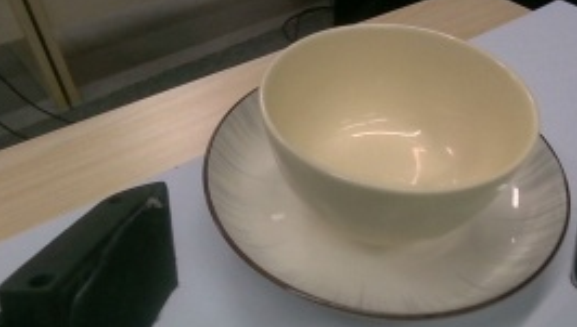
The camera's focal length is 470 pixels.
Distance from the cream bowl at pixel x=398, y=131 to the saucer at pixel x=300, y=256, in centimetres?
About 10.2 cm, straight-line.
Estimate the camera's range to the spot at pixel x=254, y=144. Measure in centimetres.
It's roughly 27.0 cm from the lens.
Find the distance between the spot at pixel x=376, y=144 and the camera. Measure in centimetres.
27.9 cm, roughly.
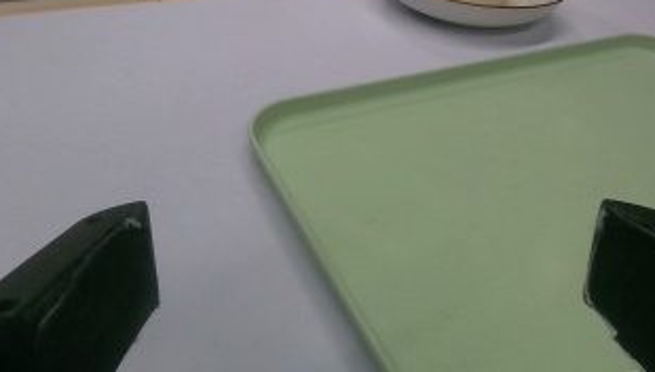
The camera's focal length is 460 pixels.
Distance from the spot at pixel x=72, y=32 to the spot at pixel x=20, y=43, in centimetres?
About 3.8 cm, straight-line.
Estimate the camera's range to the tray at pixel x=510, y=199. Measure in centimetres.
It's roughly 24.6 cm from the lens.
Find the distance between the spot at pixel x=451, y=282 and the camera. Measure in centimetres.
20.4 cm, roughly.
